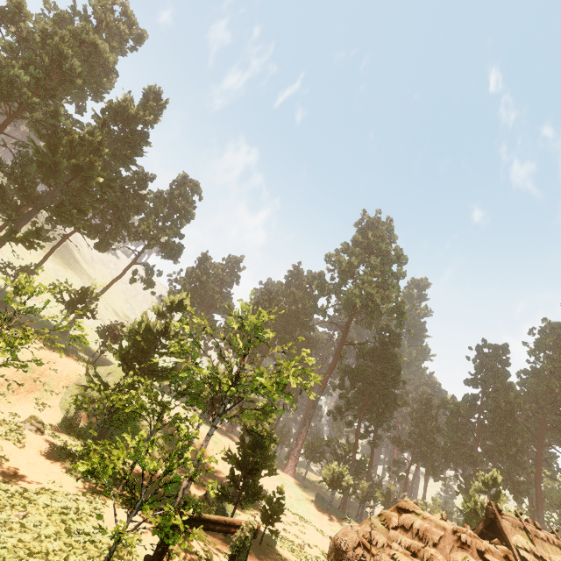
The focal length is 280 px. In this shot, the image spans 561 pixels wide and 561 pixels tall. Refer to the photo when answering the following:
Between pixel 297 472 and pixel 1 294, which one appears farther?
pixel 297 472

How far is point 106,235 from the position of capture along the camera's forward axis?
3647 centimetres

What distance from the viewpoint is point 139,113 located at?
1400 inches

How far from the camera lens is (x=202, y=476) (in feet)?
92.7

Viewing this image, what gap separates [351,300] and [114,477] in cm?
3831

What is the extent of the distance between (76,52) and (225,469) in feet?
169

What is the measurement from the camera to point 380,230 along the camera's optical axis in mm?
60500

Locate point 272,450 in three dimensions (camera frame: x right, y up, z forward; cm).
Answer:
(-95, -1939, 3191)

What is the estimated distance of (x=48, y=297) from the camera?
148 ft

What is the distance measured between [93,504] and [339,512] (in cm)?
3539

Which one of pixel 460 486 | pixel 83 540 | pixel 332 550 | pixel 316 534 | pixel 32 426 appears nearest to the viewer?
pixel 83 540

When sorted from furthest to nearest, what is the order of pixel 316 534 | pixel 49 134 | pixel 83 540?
pixel 49 134 > pixel 316 534 > pixel 83 540

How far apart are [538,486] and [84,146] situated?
256 ft

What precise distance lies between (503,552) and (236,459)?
15.5 m

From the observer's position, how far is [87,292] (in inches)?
1249

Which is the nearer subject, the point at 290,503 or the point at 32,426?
the point at 32,426

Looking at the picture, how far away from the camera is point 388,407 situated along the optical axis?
45188mm

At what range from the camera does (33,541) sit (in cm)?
981

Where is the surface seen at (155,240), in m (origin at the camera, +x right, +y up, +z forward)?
(-18.45, 5.89, 41.44)

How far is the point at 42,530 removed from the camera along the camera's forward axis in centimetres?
1058

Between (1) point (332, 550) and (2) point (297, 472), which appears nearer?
(1) point (332, 550)

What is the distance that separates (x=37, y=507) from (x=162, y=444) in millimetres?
18568

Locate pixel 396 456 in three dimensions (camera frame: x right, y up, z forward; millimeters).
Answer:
(27846, -42136, 67250)
